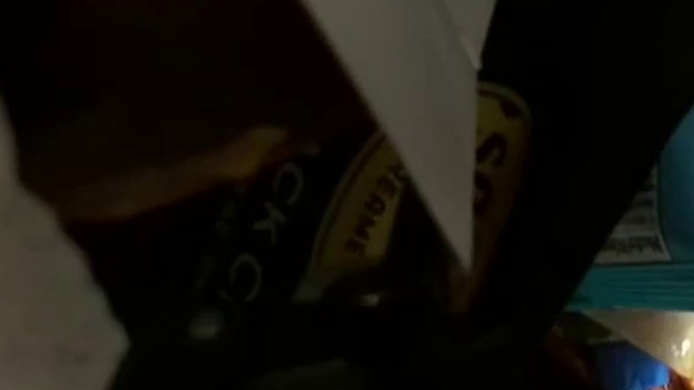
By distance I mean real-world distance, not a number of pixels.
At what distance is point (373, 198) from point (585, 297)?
6.3 centimetres

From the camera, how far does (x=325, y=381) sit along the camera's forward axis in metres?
0.118

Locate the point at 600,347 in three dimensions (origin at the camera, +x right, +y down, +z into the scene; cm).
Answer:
(8.7, 5.3, 31.2)

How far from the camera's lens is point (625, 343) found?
11.86 inches

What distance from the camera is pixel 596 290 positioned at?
9.36 inches

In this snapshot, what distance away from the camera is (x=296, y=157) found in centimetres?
26.5

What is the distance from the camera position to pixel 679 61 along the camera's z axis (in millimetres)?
173

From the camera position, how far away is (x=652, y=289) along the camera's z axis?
22.6 centimetres

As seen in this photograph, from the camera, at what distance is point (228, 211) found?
276mm

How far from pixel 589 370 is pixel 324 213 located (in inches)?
4.75

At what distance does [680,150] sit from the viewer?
8.43 inches

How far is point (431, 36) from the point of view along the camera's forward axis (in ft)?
0.460

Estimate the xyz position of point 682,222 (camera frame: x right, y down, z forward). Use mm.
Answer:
(82, 7, 214)

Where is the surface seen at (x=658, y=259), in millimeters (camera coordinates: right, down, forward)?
(77, 17, 219)
